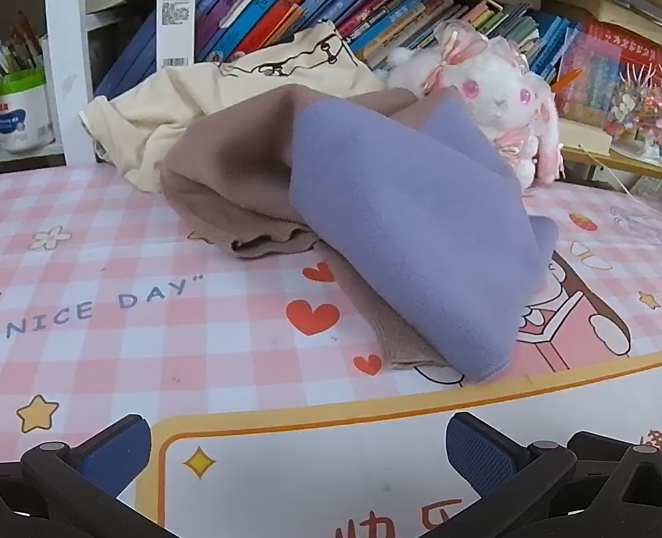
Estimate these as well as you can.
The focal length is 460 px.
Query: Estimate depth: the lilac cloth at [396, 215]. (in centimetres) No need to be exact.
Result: It's 26 cm away.
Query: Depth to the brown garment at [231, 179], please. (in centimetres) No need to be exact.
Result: Maybe 32 cm.
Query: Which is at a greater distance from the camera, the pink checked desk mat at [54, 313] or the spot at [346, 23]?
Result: It would be the spot at [346, 23].
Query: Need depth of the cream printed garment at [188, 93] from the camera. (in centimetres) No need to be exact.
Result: It's about 42 cm away.
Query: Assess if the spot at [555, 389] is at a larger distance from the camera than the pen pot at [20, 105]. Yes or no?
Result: no
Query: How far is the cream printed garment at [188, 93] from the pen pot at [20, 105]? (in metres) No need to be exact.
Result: About 0.25 m.
